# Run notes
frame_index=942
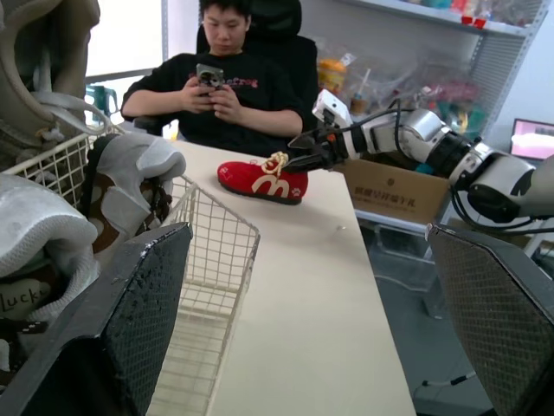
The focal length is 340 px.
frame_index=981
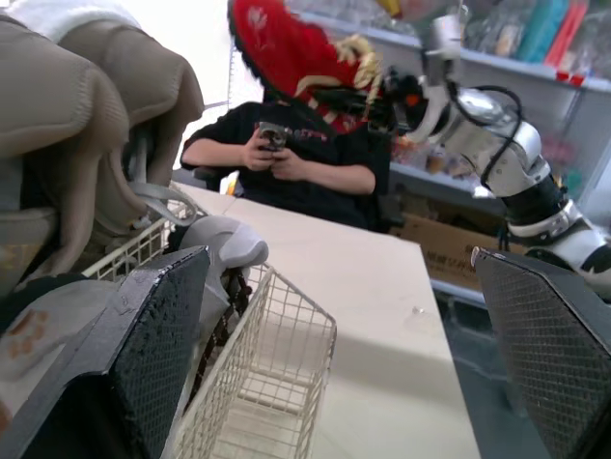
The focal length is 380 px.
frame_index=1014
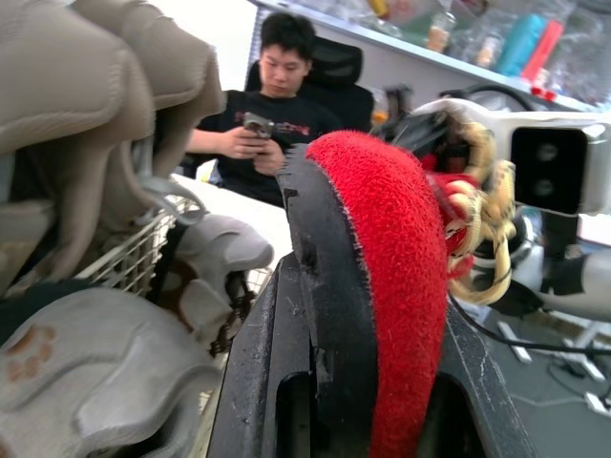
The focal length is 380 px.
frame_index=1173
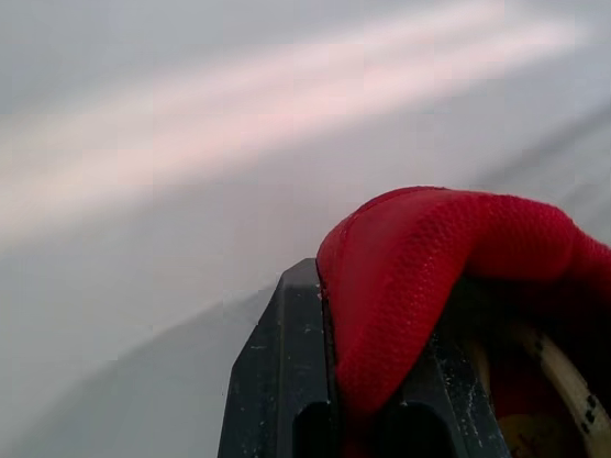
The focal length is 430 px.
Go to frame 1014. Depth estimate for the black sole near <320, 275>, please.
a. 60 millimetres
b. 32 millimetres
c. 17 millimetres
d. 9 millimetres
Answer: a. 60 millimetres
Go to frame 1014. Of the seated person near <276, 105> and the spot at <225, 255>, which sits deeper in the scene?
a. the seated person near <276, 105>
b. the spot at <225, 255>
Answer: a. the seated person near <276, 105>
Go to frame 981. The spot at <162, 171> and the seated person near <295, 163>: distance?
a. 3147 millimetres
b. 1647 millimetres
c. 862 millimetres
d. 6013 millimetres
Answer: c. 862 millimetres
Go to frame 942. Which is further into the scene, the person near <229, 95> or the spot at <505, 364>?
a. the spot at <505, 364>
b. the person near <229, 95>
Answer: b. the person near <229, 95>
